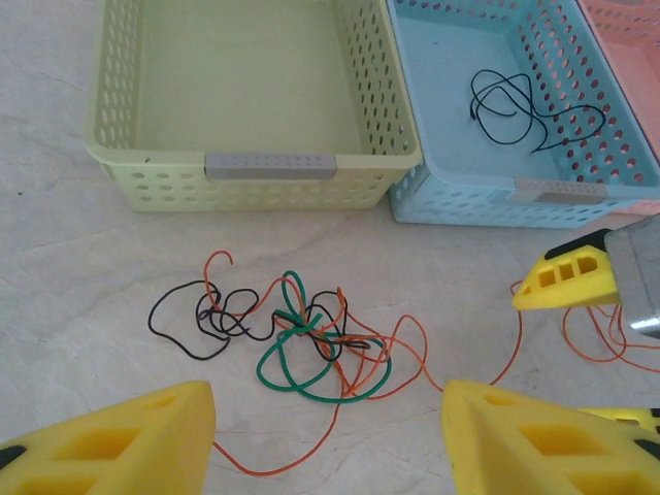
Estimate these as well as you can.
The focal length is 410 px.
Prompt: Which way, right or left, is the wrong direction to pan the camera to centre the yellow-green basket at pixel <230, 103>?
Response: Right

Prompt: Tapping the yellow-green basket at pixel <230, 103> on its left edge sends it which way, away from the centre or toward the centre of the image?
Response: Toward the centre

